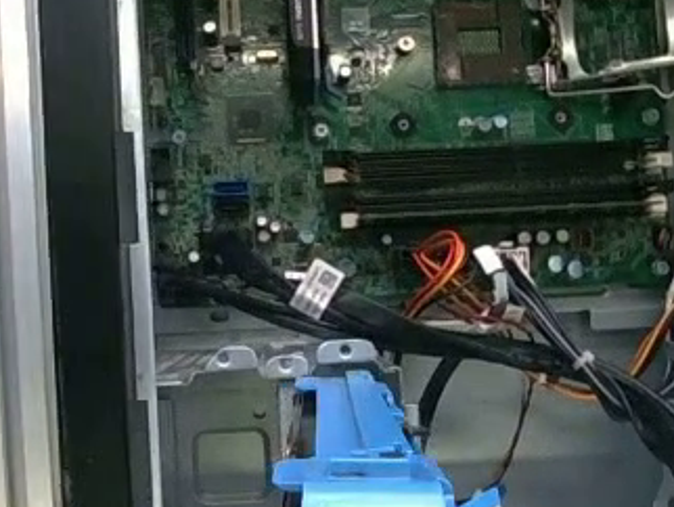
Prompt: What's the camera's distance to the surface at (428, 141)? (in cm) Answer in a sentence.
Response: The camera is separated from the surface at (428, 141) by 39.7 cm.

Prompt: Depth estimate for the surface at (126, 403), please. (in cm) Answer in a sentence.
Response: From where the picture was taken, the surface at (126, 403) is about 22.8 cm away.

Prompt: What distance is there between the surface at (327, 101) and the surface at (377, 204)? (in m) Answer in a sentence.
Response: As the crow flies, the surface at (327, 101) to the surface at (377, 204) is 0.057 m.

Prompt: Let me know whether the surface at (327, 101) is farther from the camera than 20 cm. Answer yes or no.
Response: Yes

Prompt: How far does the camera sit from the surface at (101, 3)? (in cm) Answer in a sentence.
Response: The z-distance from the camera to the surface at (101, 3) is 23.1 cm.

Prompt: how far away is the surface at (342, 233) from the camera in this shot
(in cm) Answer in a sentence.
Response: The camera is separated from the surface at (342, 233) by 39.0 cm.

